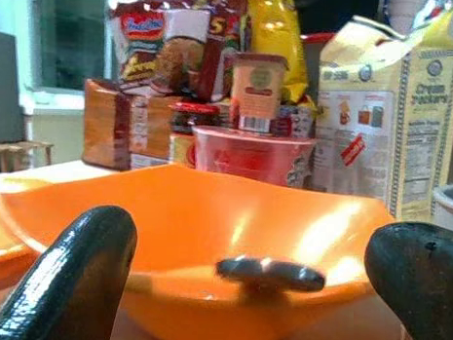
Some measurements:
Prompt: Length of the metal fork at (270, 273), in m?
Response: 0.027

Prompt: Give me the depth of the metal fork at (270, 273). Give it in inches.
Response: 3.5

